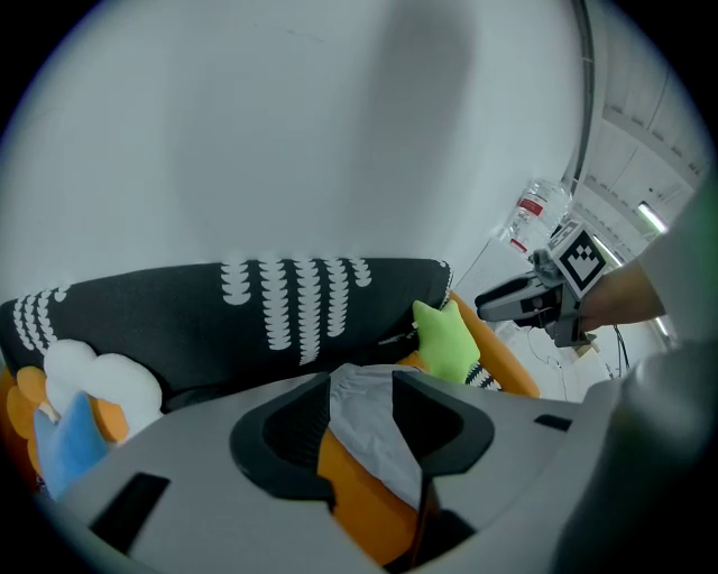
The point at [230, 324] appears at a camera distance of 26.8 centimetres.
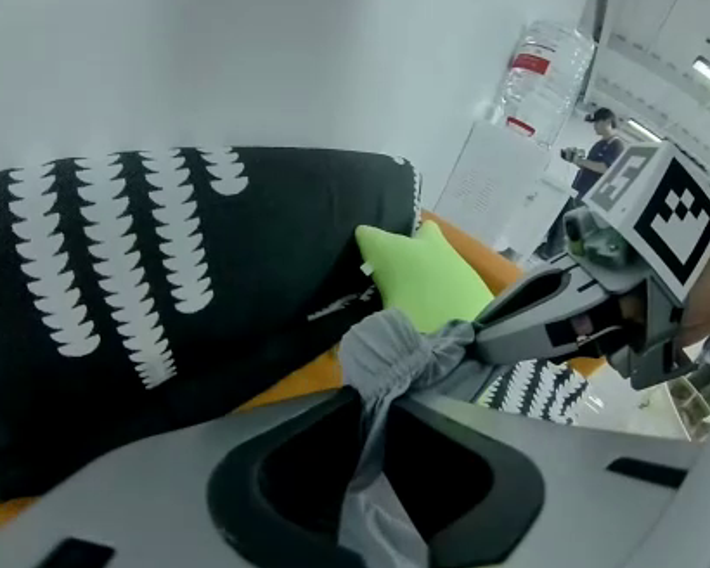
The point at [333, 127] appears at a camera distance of 40.3 centimetres.
